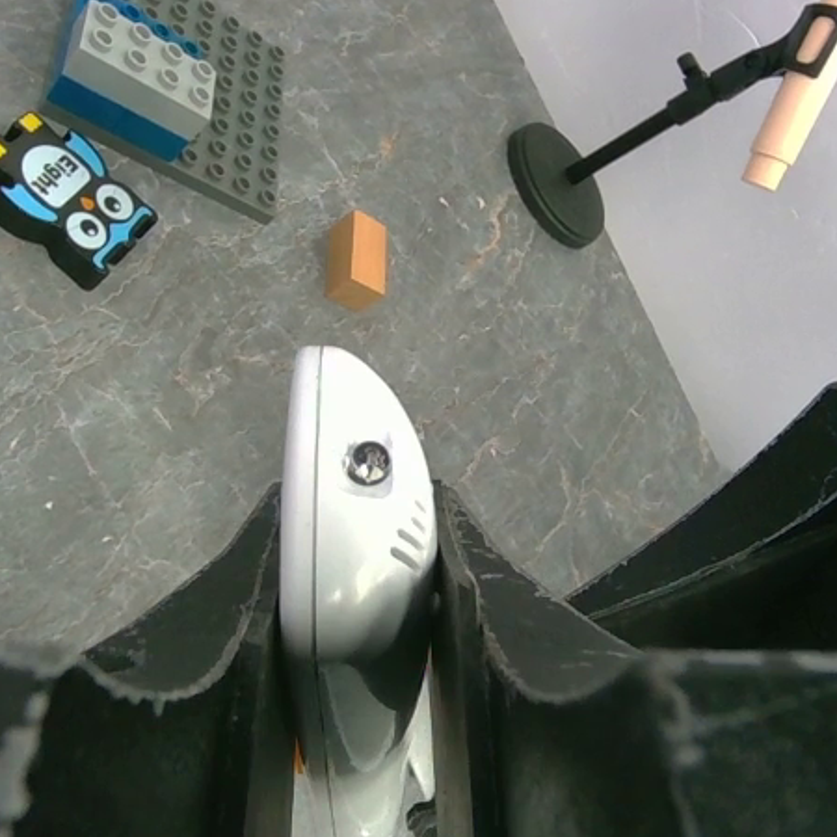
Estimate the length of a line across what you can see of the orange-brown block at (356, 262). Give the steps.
True size: about 5.7 cm
Edges: (356, 211), (356, 309)
Size in the image = 309 - 211 = 98 px
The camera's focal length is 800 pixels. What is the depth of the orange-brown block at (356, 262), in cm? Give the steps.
Depth = focal length * true size / size in the image = 800 * 5.7 / 98 = 46.5 cm
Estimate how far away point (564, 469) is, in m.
0.559
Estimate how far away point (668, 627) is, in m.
0.173
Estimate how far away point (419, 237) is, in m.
0.539
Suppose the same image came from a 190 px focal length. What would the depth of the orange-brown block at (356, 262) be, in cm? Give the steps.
Depth = focal length * true size / size in the image = 190 * 5.7 / 98 = 11.1 cm
